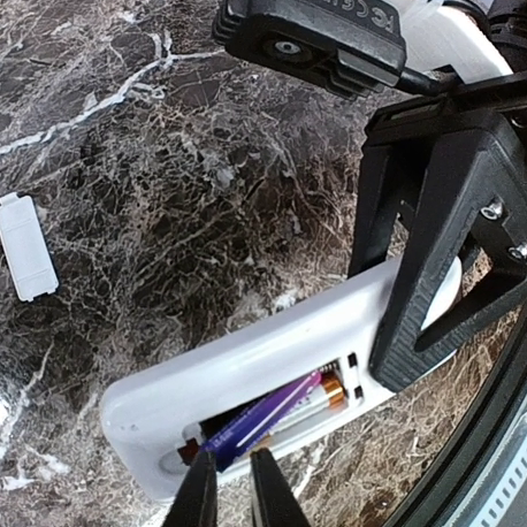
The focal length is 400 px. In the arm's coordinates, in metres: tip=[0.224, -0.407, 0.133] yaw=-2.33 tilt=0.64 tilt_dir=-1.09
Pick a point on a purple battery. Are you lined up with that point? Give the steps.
Purple battery: pixel (251, 426)
Where the gripper would land if lowered straight down: (224, 452)
Gap right in the image ≈ 0.008 m
Gap up in the image ≈ 0.008 m
Image right, in the arm's axes = (cos(yaw), sin(yaw)) = (cos(-2.33), sin(-2.33)) = (-0.688, -0.725)
Image up, in the arm's axes = (-sin(yaw), cos(yaw)) = (0.725, -0.688)
Move = gap right × image right + gap up × image up = 0.008 × (-0.688, -0.725) + 0.008 × (0.725, -0.688) = (0.000, -0.011) m
Goal = tip + move = (0.224, -0.407) + (0.000, -0.011) = (0.224, -0.418) m
Length of the move = √(0.000² + (-0.011)²) = 0.011 m
Lined up (within 0.02 m)? 0.011 < 0.02, so yes
